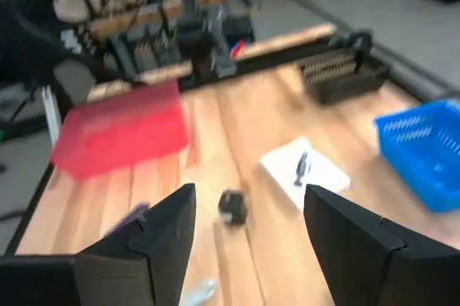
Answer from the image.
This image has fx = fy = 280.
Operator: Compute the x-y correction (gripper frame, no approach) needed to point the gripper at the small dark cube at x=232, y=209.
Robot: 0.2 in left, 5.7 in down.
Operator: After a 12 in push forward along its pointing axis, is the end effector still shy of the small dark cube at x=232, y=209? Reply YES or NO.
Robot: NO.
